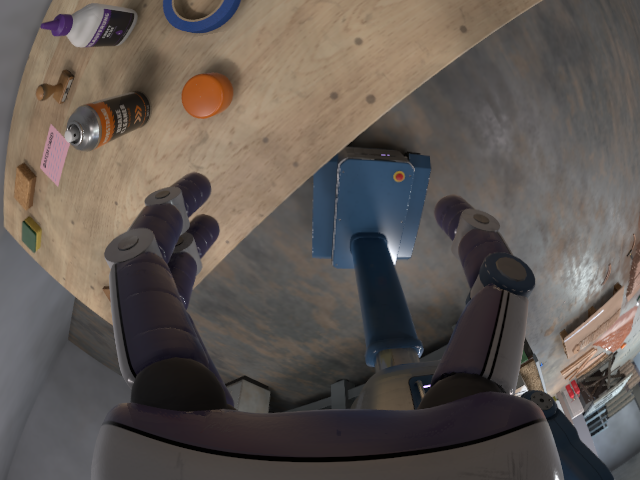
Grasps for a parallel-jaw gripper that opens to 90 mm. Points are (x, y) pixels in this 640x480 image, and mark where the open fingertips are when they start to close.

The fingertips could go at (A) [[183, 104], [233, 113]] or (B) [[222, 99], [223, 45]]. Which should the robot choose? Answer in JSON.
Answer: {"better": "A", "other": "finger_hits_object"}

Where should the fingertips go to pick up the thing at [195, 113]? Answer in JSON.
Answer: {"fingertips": [[205, 67], [215, 121]]}

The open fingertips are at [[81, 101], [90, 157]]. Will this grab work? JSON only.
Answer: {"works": true}

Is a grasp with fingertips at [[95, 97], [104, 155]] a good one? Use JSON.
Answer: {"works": false, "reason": "slips"}

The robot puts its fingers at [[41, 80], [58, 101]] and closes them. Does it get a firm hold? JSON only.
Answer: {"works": true}

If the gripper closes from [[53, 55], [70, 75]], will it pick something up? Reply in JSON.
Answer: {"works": false, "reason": "misses"}

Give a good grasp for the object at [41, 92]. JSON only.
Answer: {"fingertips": [[49, 72], [52, 106]]}

